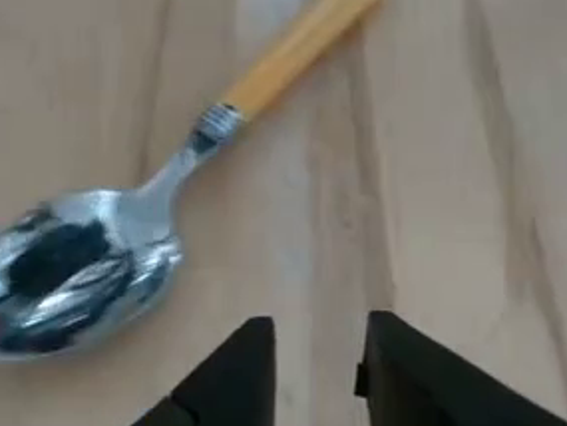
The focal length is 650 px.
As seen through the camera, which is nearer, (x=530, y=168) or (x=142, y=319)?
(x=142, y=319)

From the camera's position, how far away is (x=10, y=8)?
0.708 ft

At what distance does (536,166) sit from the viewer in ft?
0.693

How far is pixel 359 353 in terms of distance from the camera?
0.169 m

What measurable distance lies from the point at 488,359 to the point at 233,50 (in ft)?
0.417

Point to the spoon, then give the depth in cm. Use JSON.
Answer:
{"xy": [134, 210], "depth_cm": 17.0}

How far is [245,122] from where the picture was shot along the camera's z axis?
0.203 m

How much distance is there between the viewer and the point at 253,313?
170 millimetres

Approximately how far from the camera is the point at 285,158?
0.651 feet

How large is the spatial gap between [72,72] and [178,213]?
6.3 centimetres

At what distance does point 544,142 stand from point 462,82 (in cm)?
3.4

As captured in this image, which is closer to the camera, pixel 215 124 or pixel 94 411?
pixel 94 411

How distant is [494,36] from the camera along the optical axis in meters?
0.241

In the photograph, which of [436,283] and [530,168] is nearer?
[436,283]

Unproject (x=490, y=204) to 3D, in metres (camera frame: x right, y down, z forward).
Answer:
(0.063, -0.003, 0.200)

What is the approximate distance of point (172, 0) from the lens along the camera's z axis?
22.8 centimetres

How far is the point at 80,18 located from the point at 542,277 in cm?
17.0

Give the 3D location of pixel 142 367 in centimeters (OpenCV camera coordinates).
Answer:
(-3.6, 3.9, 15.8)
